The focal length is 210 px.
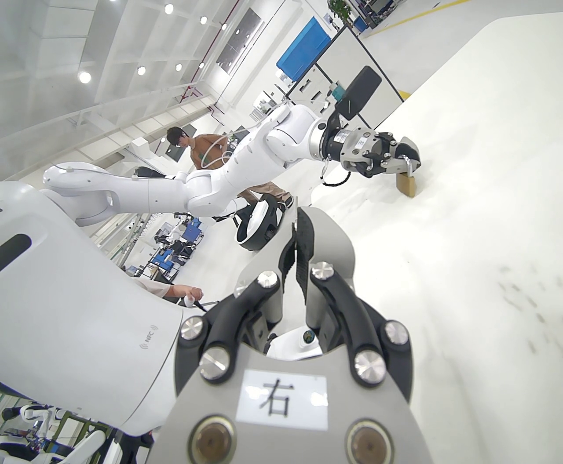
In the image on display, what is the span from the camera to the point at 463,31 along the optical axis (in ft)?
6.654

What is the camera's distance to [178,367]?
62 mm

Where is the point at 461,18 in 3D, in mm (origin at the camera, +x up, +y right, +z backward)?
(2406, 2053, -2217)

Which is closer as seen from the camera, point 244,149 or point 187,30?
point 244,149

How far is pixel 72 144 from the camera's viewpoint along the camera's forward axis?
3.879 m

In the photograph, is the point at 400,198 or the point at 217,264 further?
the point at 217,264

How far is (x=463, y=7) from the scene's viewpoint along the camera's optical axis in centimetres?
230.9

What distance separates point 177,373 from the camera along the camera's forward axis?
0.201 feet

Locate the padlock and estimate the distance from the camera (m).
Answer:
(406,184), 0.331 m

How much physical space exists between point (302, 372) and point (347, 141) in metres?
0.356

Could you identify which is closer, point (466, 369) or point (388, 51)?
point (466, 369)

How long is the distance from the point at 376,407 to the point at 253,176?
0.484 m

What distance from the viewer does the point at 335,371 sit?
61mm

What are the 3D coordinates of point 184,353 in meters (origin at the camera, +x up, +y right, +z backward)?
(-0.042, -0.033, -0.064)

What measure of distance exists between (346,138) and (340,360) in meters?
0.354

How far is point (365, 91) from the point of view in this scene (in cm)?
27.4

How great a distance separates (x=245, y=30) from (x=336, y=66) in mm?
5102

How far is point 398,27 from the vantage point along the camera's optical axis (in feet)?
13.073
